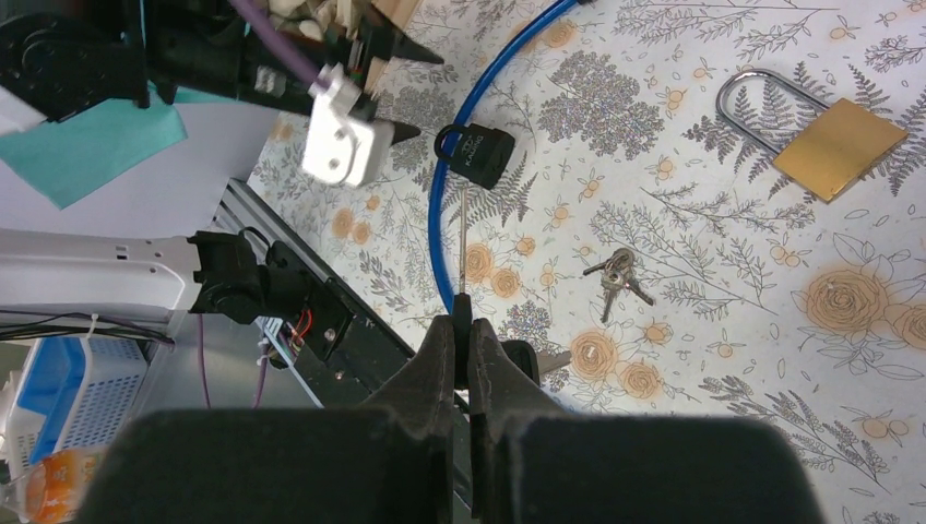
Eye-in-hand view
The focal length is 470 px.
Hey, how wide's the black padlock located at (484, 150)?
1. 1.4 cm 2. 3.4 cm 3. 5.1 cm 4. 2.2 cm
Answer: 3
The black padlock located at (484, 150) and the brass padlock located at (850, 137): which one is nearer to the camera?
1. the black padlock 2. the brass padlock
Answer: 2
